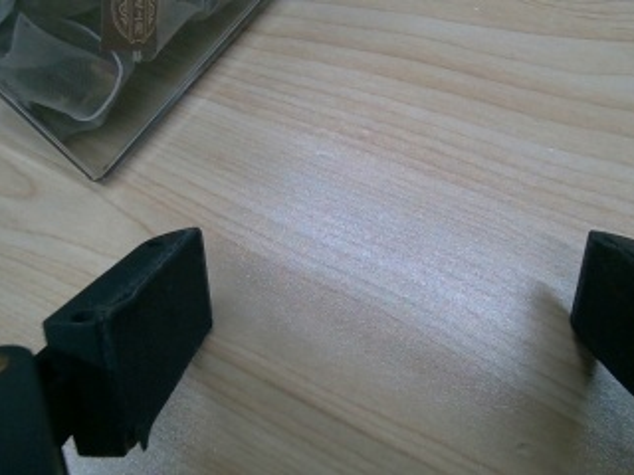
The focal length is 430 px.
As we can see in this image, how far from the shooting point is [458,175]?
115 mm

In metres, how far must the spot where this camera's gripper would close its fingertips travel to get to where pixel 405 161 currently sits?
0.029

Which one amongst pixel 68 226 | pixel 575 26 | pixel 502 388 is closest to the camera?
pixel 502 388

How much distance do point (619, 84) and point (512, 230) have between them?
0.216 ft

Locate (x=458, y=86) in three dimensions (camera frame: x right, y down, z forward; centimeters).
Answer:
(4.4, -4.7, 12.9)

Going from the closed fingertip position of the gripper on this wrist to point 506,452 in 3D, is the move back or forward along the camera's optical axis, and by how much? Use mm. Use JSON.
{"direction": "back", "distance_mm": 26}

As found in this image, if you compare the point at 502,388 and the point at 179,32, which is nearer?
the point at 502,388

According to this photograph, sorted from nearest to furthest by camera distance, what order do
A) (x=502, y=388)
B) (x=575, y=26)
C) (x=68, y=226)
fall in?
(x=502, y=388)
(x=68, y=226)
(x=575, y=26)

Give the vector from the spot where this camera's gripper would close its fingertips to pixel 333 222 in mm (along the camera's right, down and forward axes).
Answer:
(-14, -10, 0)

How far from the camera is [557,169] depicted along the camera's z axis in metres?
0.114

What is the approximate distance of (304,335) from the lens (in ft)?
0.326

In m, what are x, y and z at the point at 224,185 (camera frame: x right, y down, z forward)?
(-0.025, -0.014, 0.119)

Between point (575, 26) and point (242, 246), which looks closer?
point (242, 246)

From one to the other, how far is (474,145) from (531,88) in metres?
0.030

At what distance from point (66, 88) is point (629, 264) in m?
0.123

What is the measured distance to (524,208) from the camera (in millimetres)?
109

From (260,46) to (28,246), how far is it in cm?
8.8

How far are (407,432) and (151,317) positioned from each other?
0.184 feet

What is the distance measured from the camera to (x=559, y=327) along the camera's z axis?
3.75 inches

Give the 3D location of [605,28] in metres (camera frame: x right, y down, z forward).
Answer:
(0.097, -0.070, 0.136)

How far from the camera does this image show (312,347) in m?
0.098

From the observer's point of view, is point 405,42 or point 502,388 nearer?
point 502,388

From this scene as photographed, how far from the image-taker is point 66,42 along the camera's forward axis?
0.099 m

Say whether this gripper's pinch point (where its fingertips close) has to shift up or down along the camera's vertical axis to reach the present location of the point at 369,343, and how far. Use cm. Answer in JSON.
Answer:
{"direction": "down", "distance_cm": 1.8}

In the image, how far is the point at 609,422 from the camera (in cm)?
8.6

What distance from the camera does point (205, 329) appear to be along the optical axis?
0.323 ft

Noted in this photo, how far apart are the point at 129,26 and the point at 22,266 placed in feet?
0.212
